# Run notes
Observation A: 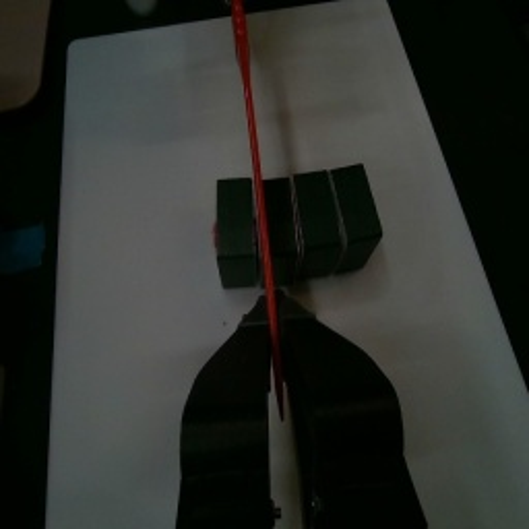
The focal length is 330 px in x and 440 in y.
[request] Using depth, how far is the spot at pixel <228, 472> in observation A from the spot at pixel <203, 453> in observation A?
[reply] 0.6 cm
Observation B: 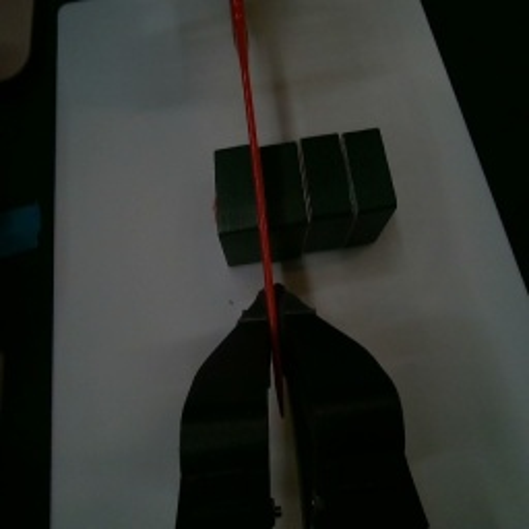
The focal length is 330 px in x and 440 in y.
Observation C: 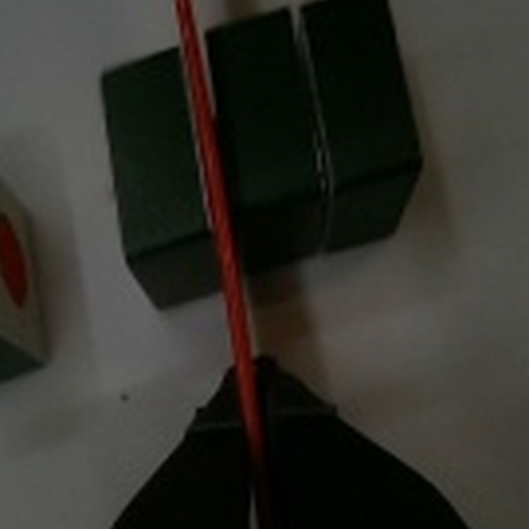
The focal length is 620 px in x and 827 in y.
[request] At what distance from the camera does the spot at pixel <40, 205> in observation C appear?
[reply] 16.2 cm
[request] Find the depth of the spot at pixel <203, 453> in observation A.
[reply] 7.1 cm
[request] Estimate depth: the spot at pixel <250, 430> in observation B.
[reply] 7.1 cm
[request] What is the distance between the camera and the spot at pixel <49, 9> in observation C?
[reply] 17.1 cm
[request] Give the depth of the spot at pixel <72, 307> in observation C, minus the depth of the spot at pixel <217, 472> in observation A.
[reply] 8.6 cm
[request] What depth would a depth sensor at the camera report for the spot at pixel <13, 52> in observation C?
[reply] 16.9 cm
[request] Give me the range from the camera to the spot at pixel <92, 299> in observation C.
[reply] 15.7 cm
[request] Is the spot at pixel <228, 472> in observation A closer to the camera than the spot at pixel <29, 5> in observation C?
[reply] Yep
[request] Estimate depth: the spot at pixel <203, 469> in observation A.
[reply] 7.1 cm
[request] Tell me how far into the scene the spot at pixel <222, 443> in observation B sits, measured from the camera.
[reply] 7.1 cm
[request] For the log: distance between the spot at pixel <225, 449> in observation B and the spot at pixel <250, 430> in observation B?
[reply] 0.6 cm
